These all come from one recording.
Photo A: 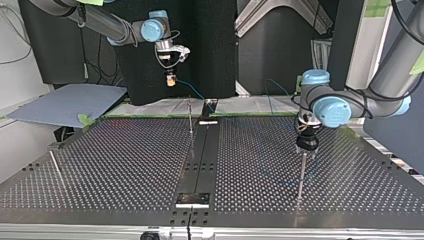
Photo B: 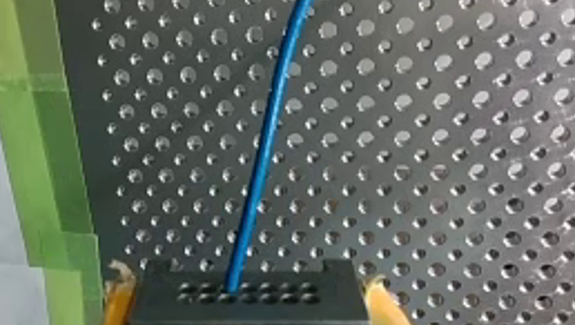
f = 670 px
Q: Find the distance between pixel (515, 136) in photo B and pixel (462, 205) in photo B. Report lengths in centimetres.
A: 4.7
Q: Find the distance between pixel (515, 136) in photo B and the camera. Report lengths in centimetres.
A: 37.7
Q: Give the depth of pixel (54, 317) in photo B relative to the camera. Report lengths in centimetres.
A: 44.5
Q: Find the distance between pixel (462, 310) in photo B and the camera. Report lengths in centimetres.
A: 40.7
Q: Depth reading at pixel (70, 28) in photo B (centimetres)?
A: 38.5
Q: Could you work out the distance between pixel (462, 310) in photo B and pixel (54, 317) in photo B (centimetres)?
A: 26.8
